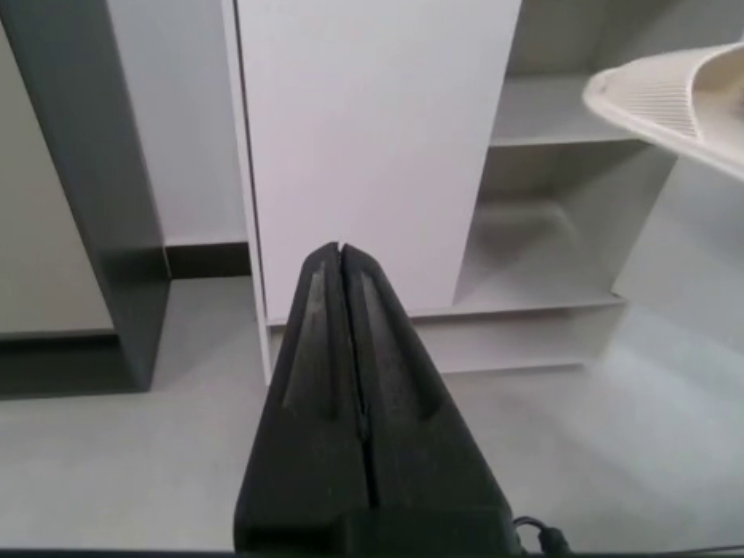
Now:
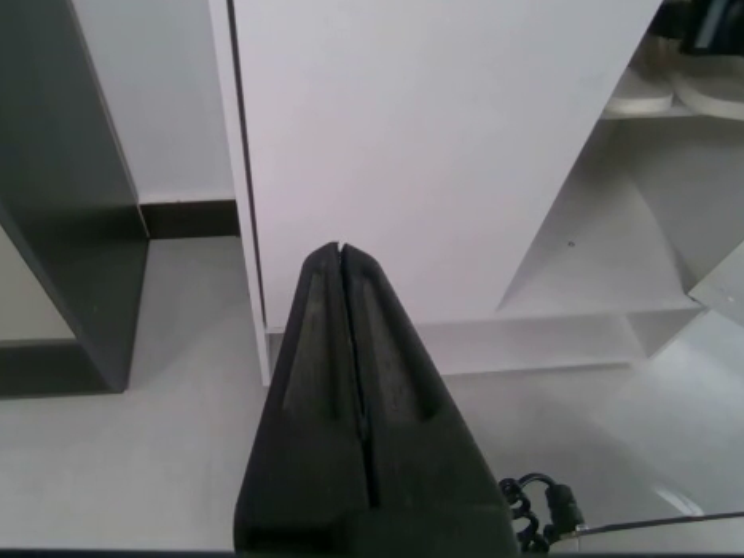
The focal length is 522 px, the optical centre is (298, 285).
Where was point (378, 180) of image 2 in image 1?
[344, 182]
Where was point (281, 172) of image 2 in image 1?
[274, 176]
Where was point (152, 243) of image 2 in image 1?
[173, 282]
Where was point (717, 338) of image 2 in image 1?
[658, 346]
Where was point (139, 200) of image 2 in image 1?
[165, 242]
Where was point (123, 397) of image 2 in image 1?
[147, 398]
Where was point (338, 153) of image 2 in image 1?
[314, 160]
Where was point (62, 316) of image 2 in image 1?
[106, 306]
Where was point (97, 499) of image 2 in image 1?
[121, 476]
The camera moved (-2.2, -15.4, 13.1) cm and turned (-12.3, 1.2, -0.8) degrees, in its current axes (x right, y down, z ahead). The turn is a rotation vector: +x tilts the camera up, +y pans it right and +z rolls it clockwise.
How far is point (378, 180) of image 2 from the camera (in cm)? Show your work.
In image 1: (344, 182)
Lens distortion: small
With the camera's turn undone = (344, 182) rotated by (12.3, -1.2, 0.8) degrees = (338, 59)
Shift in y = 59 - 180 = -121 px
Pixels from centre = 59 - 285 = -226 px
Depth = (focal length * move down - pixels from centre * move ahead) / shift = (522 * (-15.4) - (-226) * 13.1) / (-121) = (-8038.8 - (-2960.6)) / (-121) = -5078.2 / (-121) = 42.0 cm
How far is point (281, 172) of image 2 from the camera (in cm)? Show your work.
In image 1: (274, 176)
Lens distortion: small
With the camera's turn undone = (274, 176) rotated by (12.3, -1.2, 0.8) degrees = (263, 51)
Shift in y = 51 - 172 = -121 px
Pixels from centre = 51 - 285 = -234 px
Depth = (focal length * move down - pixels from centre * move ahead) / shift = (522 * (-15.4) - (-234) * 13.1) / (-121) = (-8038.8 - (-3065.4)) / (-121) = -4973.4 / (-121) = 41.1 cm
